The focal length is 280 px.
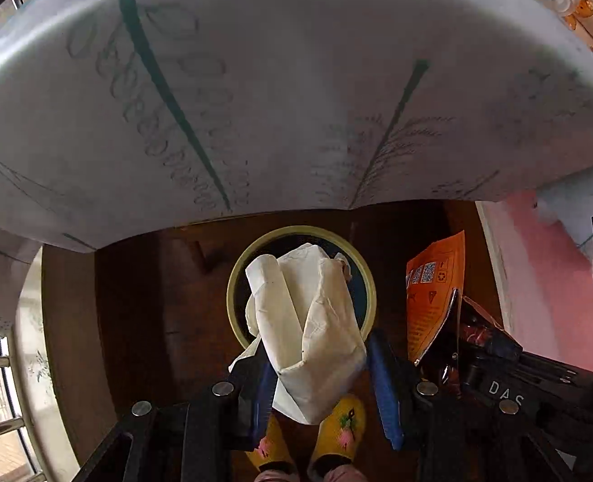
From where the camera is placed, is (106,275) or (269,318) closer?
(269,318)

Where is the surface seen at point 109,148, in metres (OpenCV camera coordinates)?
(-0.069, -0.035, 0.081)

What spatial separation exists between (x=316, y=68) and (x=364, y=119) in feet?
0.104

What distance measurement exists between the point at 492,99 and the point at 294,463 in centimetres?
79.9

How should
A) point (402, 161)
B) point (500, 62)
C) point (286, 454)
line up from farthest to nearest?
point (286, 454)
point (402, 161)
point (500, 62)

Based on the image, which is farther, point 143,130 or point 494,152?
point 494,152

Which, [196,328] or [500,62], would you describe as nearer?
[500,62]

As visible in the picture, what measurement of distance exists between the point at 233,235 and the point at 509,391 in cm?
69.4

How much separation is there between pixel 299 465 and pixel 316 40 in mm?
809

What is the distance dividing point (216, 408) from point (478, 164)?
0.167 m

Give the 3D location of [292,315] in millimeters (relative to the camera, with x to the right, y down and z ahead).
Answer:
(-2, 29, 106)

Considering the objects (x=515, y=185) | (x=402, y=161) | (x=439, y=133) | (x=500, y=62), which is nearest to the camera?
(x=500, y=62)

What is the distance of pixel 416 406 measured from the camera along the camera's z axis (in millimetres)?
64

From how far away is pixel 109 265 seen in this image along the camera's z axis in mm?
646

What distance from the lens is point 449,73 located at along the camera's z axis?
0.069m

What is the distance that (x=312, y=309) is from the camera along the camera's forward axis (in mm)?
100

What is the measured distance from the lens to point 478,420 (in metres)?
0.053

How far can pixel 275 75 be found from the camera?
71 millimetres

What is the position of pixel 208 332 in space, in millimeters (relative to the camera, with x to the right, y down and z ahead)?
(-224, 224, 648)

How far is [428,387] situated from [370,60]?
0.100 m

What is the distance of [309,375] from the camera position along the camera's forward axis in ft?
0.296

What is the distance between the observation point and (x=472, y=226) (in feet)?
1.743

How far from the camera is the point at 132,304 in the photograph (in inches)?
25.58
